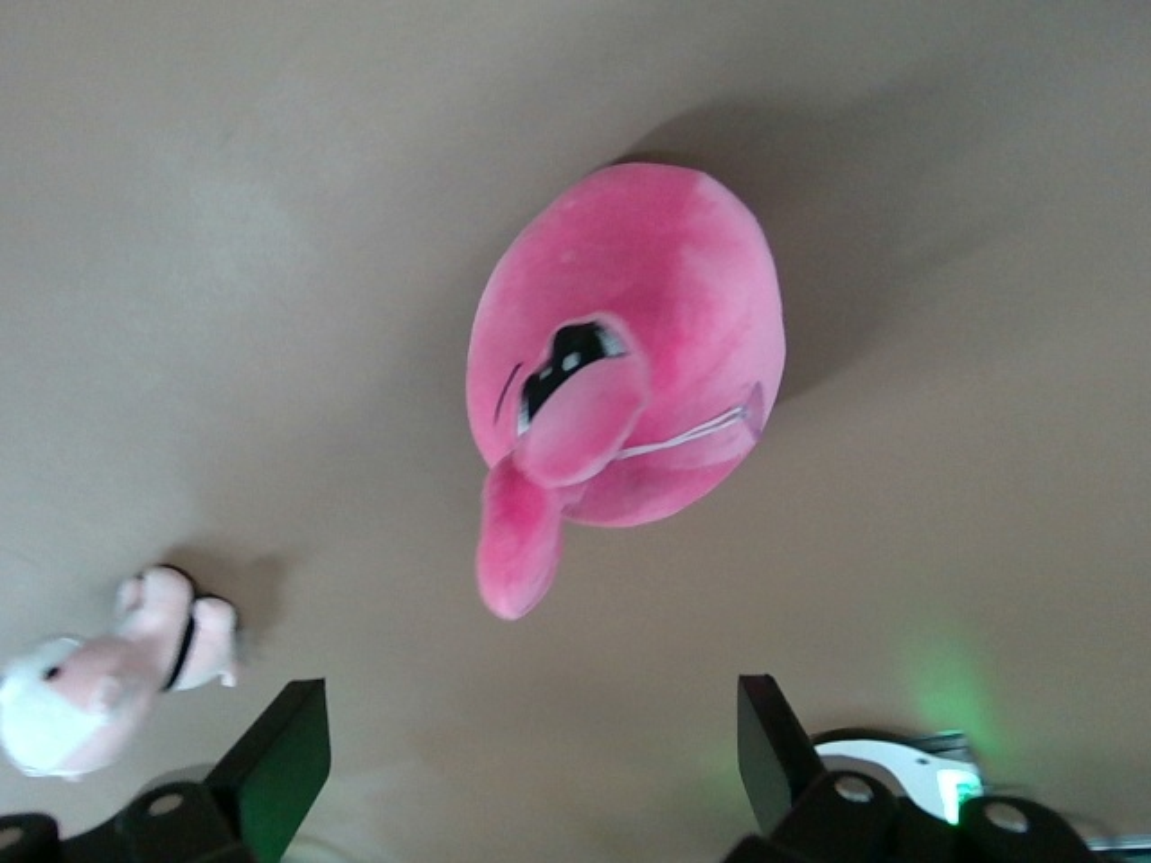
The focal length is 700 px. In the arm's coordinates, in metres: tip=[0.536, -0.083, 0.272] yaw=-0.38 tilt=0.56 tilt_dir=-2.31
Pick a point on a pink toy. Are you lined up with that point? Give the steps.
Pink toy: pixel (624, 358)
Spot straight below the gripper: (602, 452)
Offset right in the image: about 0.004 m
Offset up in the image: about 0.025 m
Image right, in the arm's axes = (cos(yaw), sin(yaw)) = (cos(-0.38), sin(-0.38)) = (0.929, -0.371)
Image up, in the arm's axes = (-sin(yaw), cos(yaw)) = (0.371, 0.929)
Move = offset right * image right + offset up * image up = 0.004 * (0.929, -0.371) + 0.025 * (0.371, 0.929) = (0.013, 0.022) m
Target = tip + move = (0.536, -0.083) + (0.013, 0.022) = (0.549, -0.061) m
Distance to move = sqrt(0.013^2 + 0.022^2) = 0.026 m
Lined up (within 0.02 m)? 0.026 >= 0.02, so no
